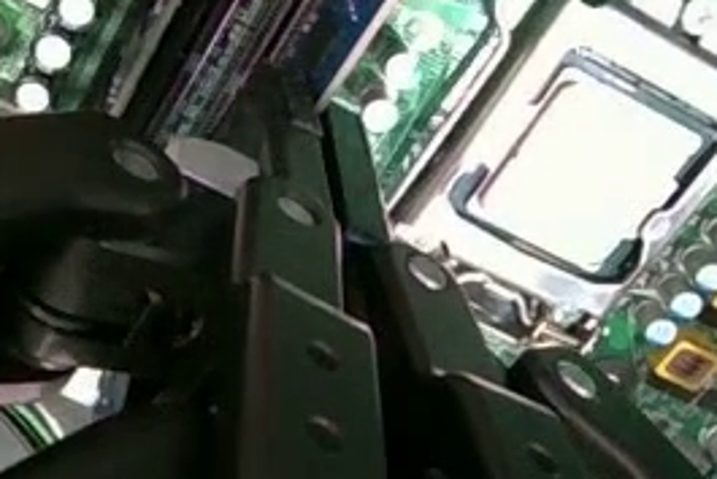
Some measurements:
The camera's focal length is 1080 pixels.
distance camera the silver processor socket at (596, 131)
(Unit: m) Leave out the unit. 0.190
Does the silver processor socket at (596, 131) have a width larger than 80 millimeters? Nope
